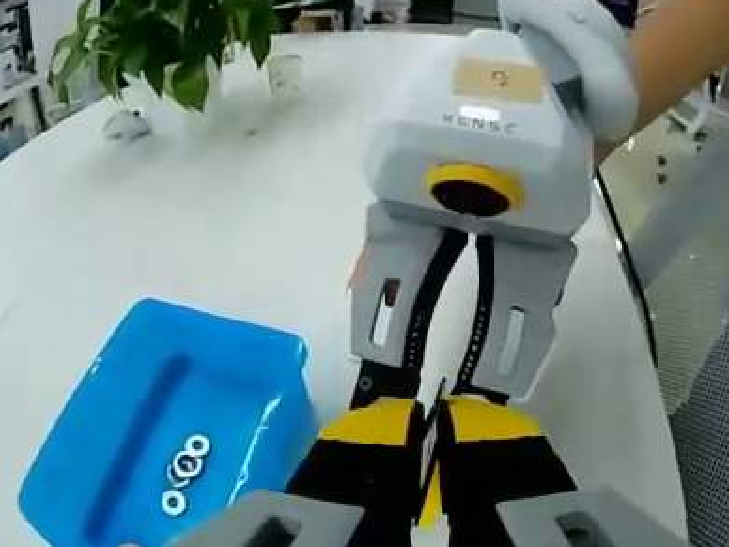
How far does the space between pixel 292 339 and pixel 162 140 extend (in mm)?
550

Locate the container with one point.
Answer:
(100, 423)

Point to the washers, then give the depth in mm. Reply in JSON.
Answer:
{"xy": [183, 463], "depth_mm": 197}

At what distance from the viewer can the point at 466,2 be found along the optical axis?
5077 mm

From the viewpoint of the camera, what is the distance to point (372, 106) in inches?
26.11

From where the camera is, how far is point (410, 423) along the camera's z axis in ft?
0.346

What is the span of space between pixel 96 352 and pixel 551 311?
31.7cm

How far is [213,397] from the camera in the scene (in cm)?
23.7

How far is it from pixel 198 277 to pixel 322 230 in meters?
0.126

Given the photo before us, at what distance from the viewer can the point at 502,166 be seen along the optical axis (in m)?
0.093

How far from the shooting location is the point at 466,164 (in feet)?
0.316

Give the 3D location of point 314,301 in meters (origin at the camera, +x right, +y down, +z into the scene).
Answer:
(-0.038, 0.022, 0.304)

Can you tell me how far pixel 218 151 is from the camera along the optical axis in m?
0.532

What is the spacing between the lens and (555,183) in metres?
0.096

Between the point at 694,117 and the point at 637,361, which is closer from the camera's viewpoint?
the point at 637,361

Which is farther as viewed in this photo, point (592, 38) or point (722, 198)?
point (722, 198)

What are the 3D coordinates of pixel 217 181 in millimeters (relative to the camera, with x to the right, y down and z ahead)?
(-186, -108, 461)

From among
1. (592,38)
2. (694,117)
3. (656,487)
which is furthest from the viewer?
(694,117)

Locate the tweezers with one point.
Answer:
[431, 455]

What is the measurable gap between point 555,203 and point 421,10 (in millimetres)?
6708
